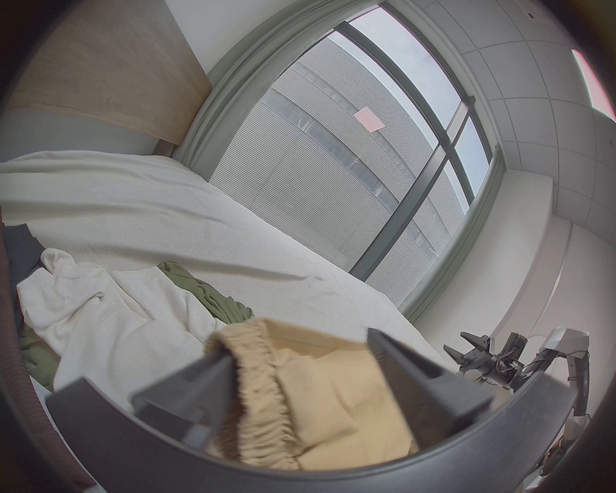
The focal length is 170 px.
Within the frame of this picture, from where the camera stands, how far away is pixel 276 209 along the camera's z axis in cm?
110.2

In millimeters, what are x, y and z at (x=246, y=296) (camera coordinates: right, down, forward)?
(-111, 90, 287)

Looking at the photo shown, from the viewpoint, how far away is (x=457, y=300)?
4.602 feet

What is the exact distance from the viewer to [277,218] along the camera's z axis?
3.690 ft

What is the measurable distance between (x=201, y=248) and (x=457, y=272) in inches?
92.68

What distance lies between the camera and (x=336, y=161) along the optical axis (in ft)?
3.571

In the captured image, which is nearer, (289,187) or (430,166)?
(289,187)

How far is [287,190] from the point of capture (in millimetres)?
1079

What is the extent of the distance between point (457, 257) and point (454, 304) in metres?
0.521

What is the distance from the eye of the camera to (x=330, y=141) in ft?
3.376

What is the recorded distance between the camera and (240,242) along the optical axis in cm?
46.0

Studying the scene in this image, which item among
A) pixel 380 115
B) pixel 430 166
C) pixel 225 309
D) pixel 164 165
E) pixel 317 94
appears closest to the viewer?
pixel 225 309

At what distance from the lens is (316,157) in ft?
3.439

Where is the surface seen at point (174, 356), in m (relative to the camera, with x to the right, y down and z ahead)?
(-0.101, 0.083, 0.090)

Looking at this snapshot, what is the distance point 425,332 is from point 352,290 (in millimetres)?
1497

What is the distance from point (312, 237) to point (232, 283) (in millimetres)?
981

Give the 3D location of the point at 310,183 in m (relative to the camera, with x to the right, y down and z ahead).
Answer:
(0.022, -0.434, 1.101)

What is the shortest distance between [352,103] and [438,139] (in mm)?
1009

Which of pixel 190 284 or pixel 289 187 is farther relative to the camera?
pixel 289 187

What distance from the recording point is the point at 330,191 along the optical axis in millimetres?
1158

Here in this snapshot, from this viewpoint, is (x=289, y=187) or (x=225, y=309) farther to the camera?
(x=289, y=187)

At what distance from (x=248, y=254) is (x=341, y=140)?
1.064 metres

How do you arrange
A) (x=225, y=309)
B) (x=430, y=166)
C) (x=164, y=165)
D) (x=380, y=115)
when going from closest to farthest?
(x=225, y=309), (x=164, y=165), (x=380, y=115), (x=430, y=166)
